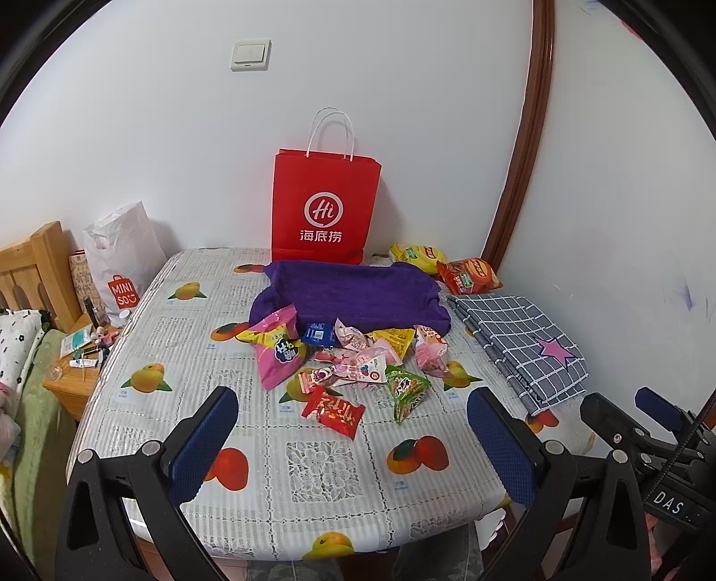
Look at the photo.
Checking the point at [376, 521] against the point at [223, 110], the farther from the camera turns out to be the point at [223, 110].
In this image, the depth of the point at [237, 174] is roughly 58.5 centimeters.
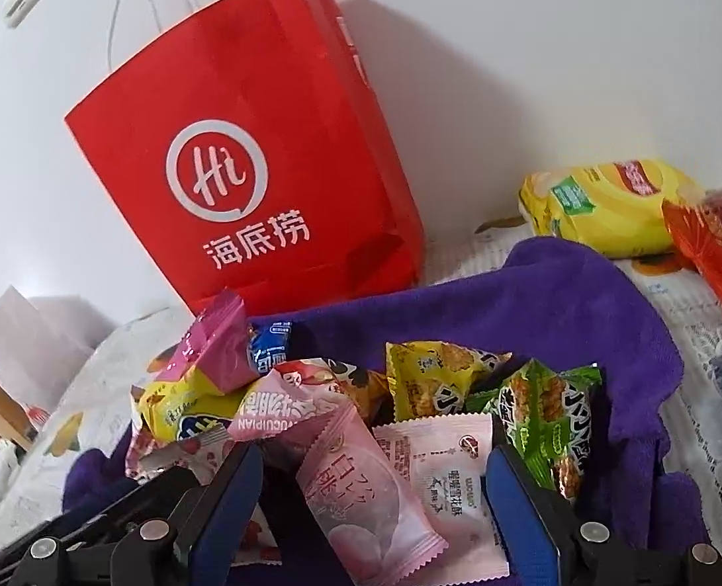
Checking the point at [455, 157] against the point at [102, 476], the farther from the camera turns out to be the point at [455, 157].
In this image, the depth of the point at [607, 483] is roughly 12.9 centimeters.
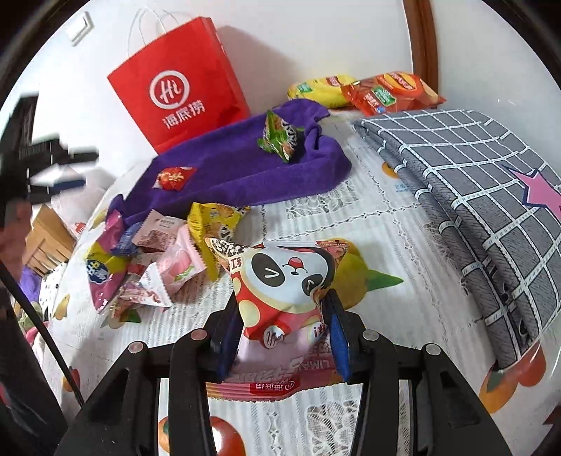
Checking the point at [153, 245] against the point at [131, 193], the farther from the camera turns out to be the point at [131, 193].
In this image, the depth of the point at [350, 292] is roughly 14.8 centimeters.
